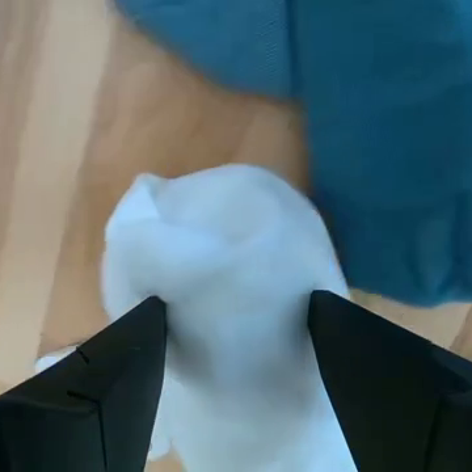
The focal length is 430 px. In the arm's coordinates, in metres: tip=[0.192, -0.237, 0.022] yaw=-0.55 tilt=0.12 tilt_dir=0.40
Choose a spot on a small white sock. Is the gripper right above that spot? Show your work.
Small white sock: pixel (224, 262)
Spot straight below the gripper: (235, 314)
Offset right in the image ≈ -0.005 m
Offset up in the image ≈ 0.017 m
Image right, in the arm's axes = (cos(yaw), sin(yaw)) = (cos(-0.55), sin(-0.55)) = (0.853, -0.523)
Image up, in the arm's axes = (-sin(yaw), cos(yaw)) = (0.523, 0.853)
Move = offset right × image right + offset up × image up = -0.005 × (0.853, -0.523) + 0.017 × (0.523, 0.853) = (0.005, 0.017) m
Target = tip + move = (0.192, -0.237) + (0.005, 0.017) = (0.197, -0.220) m
Length of the move = √(0.005² + 0.017²) = 0.018 m
Lined up (within 0.02 m)? 0.018 < 0.02, so yes
